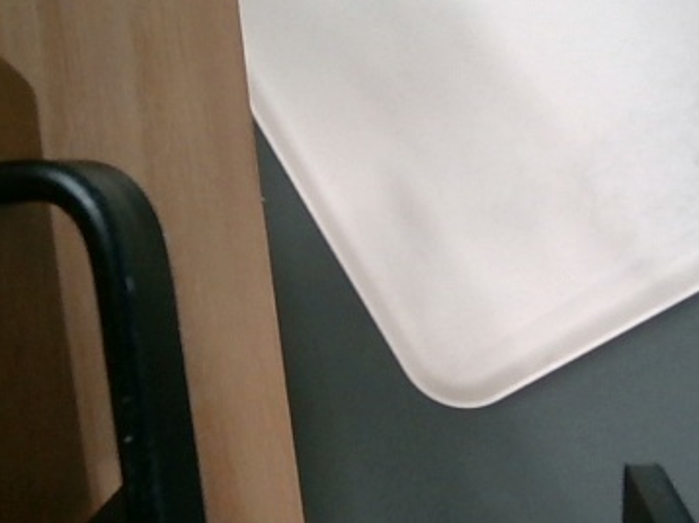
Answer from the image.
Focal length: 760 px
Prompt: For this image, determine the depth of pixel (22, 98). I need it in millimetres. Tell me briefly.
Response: From the lens, pixel (22, 98) is about 154 millimetres away.

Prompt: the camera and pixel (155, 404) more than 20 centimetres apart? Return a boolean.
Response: False

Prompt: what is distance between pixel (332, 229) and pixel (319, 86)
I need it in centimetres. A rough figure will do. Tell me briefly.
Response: The segment joining pixel (332, 229) and pixel (319, 86) has a length of 8 centimetres.

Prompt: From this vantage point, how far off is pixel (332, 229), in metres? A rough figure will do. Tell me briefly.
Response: In camera coordinates, pixel (332, 229) has a depth of 0.41 metres.

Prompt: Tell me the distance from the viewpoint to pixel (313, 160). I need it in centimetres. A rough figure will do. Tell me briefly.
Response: The camera sees pixel (313, 160) at a depth of 41 centimetres.

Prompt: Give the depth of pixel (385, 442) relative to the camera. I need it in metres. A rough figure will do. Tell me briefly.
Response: Relative to the camera, pixel (385, 442) sits at a depth of 0.42 metres.

